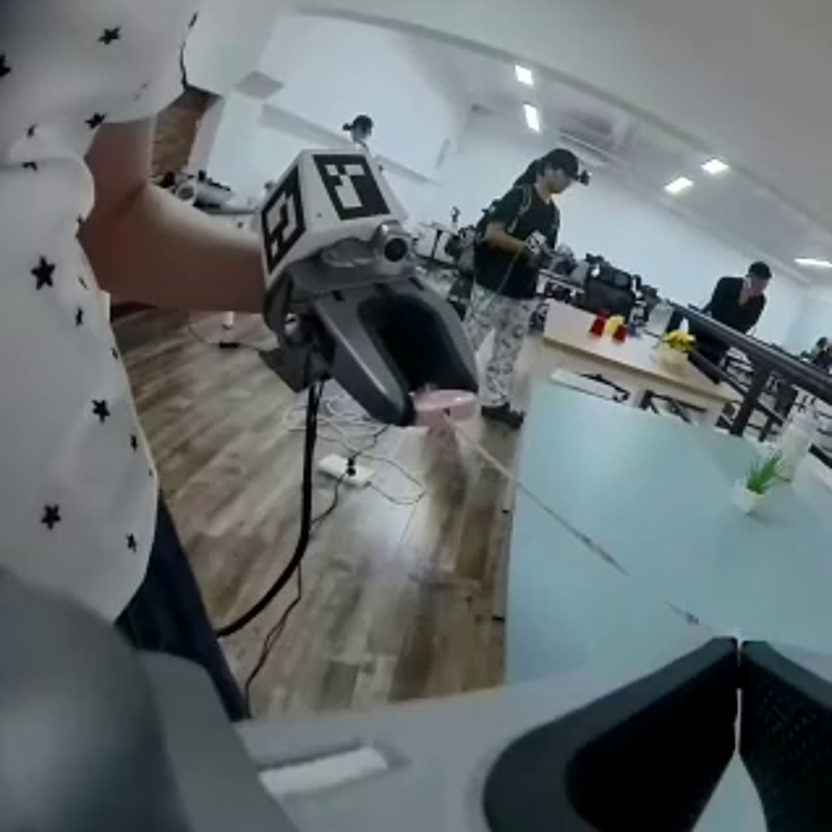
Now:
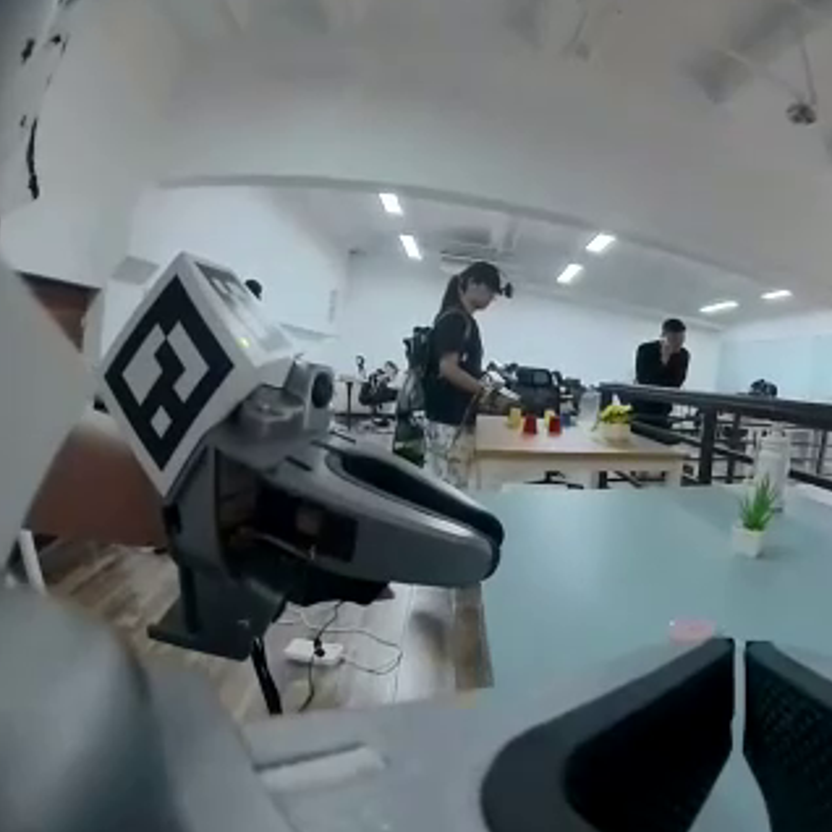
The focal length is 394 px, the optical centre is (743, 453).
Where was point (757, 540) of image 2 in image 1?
[753, 500]
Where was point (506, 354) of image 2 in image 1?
[594, 245]
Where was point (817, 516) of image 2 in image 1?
[818, 498]
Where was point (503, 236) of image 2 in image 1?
[623, 133]
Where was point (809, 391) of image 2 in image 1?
out of view
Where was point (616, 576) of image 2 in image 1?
[627, 491]
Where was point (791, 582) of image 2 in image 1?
[766, 545]
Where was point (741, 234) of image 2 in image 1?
out of view
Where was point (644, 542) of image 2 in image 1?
[661, 470]
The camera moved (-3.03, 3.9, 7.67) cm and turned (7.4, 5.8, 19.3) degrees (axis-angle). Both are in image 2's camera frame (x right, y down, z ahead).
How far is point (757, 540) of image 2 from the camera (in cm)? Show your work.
Match in image 1: (753, 500)
Lens distortion: small
Corrected for the turn = (753, 500) rotated by (-7.4, -5.8, -19.3) degrees = (738, 552)
Disparity in x = 738 - 757 = -19 px
Pixels from centre = 738 - 743 = -5 px
Depth = (focal length × move right - pixels from centre × move ahead) / disparity = (394 × (-3.03) - (-5) × 7.67) / (-19) = (-1193.82 - (-38.35)) / (-19) = -1155.47 / (-19) = 60.8 cm
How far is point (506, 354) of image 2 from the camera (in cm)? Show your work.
Match in image 1: (594, 245)
Lens distortion: too large to triangulate
Depth by eye ≈ 500.0 cm
